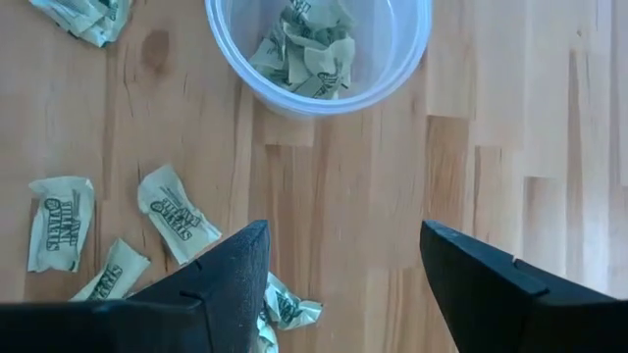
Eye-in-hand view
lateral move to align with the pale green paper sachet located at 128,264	left: 5.2 inches
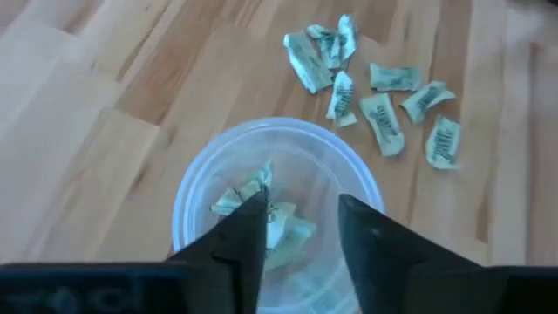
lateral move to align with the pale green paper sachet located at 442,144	right: 5.8 inches
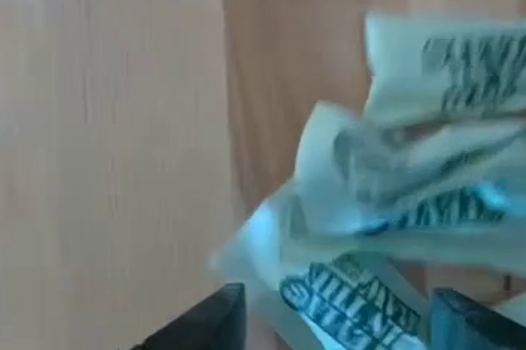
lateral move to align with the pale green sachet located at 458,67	right: 1.0 inches
